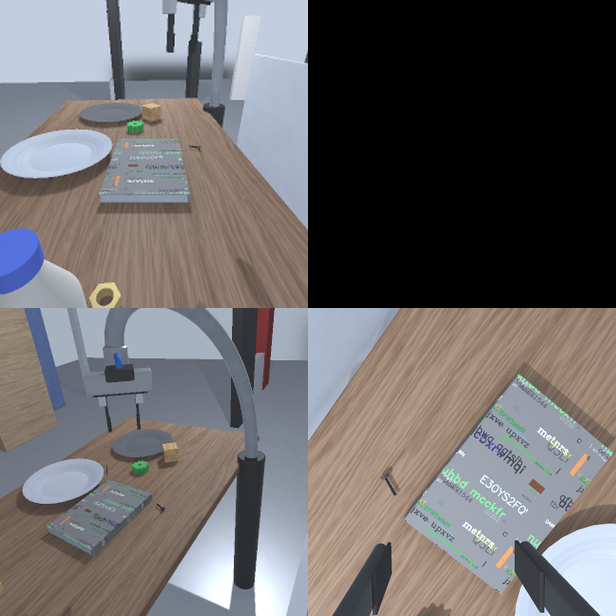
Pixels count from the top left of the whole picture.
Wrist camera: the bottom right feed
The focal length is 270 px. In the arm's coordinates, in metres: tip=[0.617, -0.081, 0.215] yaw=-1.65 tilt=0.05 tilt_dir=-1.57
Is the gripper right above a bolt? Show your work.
Bolt: at (388, 482)
Going straight down, the gripper lands at: (434, 489)
Error right in the image ~ -0.064 m
Error up in the image ~ 0.008 m
Image right, in the arm's axes = (cos(yaw), sin(yaw)) = (cos(-1.65), sin(-1.65)) = (-0.079, -0.997)
Image up, in the arm's axes = (-sin(yaw), cos(yaw)) = (0.997, -0.079)
Move = error right * image right + error up * image up = -0.064 * (-0.079, -0.997) + 0.008 * (0.997, -0.079) = (0.013, 0.063) m
Target = tip + move = (0.617, -0.081) + (0.013, 0.063) = (0.630, -0.018) m
Distance to move = sqrt(0.013**2 + 0.063**2) = 0.064 m
Lined up (within 0.02 m)? 0.064 >= 0.02, so no
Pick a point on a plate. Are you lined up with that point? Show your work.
Plate: at (597, 569)
Going straight down, the gripper lands at: (434, 489)
Error right in the image ~ 0.239 m
Error up in the image ~ -0.128 m
Image right, in the arm's axes = (cos(yaw), sin(yaw)) = (cos(-1.65), sin(-1.65)) = (-0.079, -0.997)
Image up, in the arm's axes = (-sin(yaw), cos(yaw)) = (0.997, -0.079)
Move = error right * image right + error up * image up = 0.239 * (-0.079, -0.997) + (-0.128) * (0.997, -0.079) = (-0.146, -0.228) m
Target = tip + move = (0.617, -0.081) + (-0.146, -0.228) = (0.471, -0.309) m
Distance to move = sqrt((-0.146)**2 + (-0.228)**2) = 0.271 m
Lined up (within 0.02 m)? 0.271 >= 0.02, so no
